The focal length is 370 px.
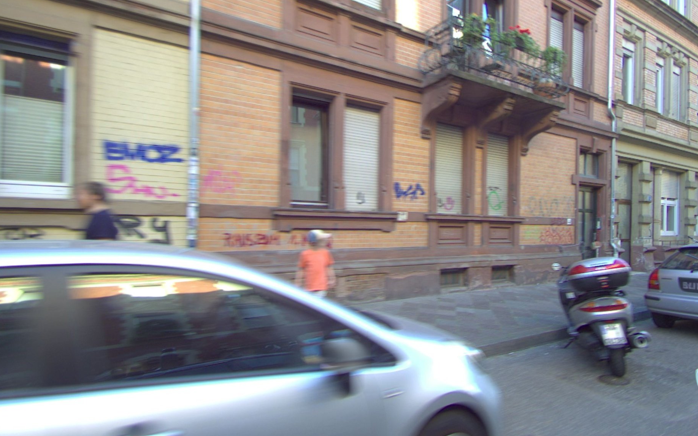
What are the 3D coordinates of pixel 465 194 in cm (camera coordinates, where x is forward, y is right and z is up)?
(805, 252, 48)

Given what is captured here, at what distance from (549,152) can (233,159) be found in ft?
26.3

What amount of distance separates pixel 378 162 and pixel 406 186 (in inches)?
29.0

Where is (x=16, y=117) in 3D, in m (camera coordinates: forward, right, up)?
(4.63, -4.07, 1.18)

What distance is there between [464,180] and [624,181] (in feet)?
25.6

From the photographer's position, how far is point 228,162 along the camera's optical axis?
5.48m

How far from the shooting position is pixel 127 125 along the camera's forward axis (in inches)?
192

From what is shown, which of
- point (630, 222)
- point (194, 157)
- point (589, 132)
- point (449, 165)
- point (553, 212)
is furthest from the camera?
point (630, 222)

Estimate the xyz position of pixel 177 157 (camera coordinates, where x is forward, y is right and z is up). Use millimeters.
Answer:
(5146, -2345, 792)

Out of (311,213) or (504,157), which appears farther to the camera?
(504,157)

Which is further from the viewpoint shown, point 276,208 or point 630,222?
point 630,222

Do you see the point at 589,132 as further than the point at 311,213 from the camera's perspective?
Yes

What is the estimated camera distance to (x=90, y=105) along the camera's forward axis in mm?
4616

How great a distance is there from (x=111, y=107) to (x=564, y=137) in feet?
33.4

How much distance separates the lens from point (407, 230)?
7.21m

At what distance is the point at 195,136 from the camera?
5.22 meters

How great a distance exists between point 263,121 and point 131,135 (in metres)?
1.79

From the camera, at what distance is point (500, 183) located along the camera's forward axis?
29.1ft

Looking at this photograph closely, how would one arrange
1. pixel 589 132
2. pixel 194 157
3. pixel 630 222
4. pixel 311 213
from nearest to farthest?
pixel 194 157
pixel 311 213
pixel 589 132
pixel 630 222

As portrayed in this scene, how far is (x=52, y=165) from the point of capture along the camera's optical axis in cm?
473

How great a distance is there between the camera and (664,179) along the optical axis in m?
13.8

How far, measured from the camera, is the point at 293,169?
22.1ft

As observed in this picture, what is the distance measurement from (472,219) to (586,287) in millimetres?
4294
